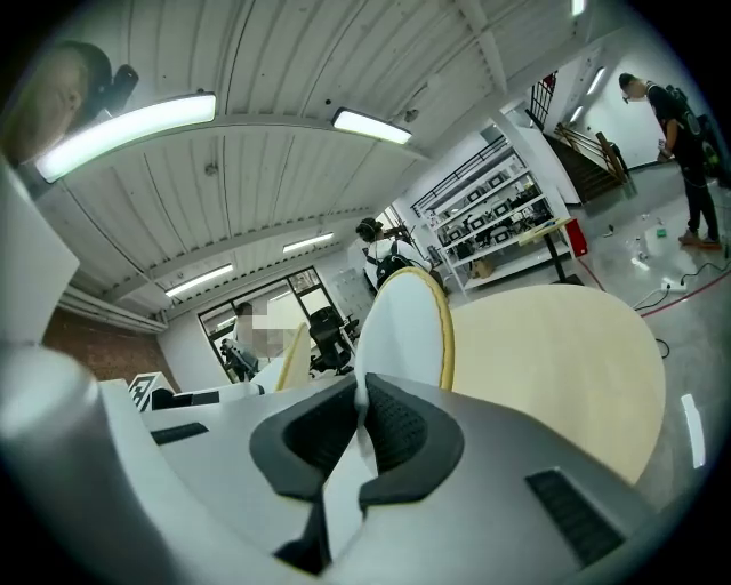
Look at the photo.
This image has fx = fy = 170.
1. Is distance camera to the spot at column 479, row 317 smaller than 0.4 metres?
No
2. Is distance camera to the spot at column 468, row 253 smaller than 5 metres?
Yes
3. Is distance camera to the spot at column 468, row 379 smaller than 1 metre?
Yes
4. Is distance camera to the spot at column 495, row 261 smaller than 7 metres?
Yes
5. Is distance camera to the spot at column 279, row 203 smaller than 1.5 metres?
No
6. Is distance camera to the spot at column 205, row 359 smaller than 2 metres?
No
